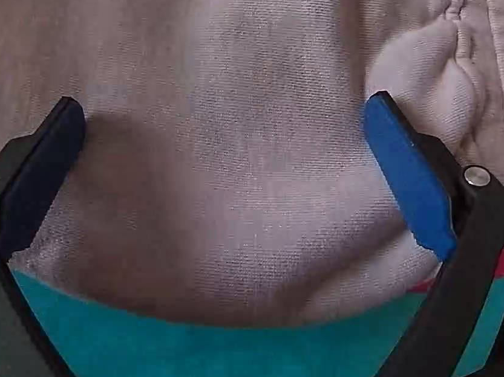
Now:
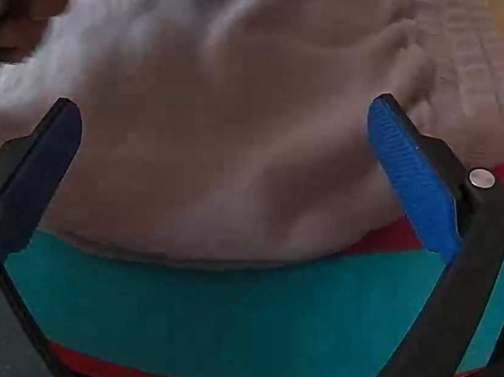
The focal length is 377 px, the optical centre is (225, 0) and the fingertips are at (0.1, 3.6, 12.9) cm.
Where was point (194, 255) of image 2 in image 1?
[186, 309]
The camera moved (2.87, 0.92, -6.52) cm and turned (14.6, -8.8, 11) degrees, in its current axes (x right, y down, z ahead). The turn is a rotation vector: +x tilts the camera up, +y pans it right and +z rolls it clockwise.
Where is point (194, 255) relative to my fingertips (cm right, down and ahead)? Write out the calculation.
Match in image 1: (186, 309)
Lens distortion: too large to triangulate
Depth ≈ 12.5 cm
Right of the camera ≈ -1.2 cm
Down from the camera ≈ 10.2 cm
From the fingertips = (right, down, depth) − fingertips = (-1.2, 10.2, 12.5) − (0.1, 3.6, 12.9) = (-1.3, 6.6, -0.4) cm
Is that point where the fingertips would close? no
